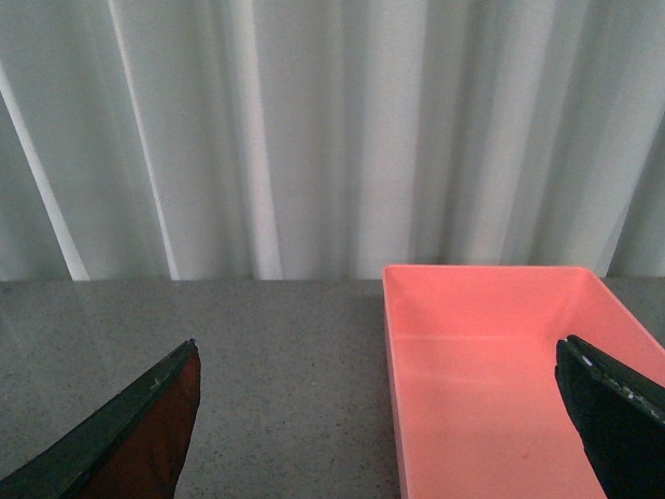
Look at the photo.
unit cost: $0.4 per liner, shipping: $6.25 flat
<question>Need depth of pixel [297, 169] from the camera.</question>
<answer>604 mm</answer>
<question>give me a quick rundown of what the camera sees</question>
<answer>A pinkish-orange, open-topped container sits on the right side of a dark grey speckled surface, and it looks empty. A pale grey curtain hangs across the back. Two dark gripper fingers poke in from the lower left and right edges.</answer>
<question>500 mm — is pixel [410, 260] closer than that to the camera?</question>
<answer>No</answer>
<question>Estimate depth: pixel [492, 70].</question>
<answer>523 mm</answer>
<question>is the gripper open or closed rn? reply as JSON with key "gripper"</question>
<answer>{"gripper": "open"}</answer>
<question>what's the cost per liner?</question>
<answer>$0.4 per liner</answer>
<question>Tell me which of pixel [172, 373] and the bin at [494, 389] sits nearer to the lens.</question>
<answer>Pixel [172, 373]</answer>
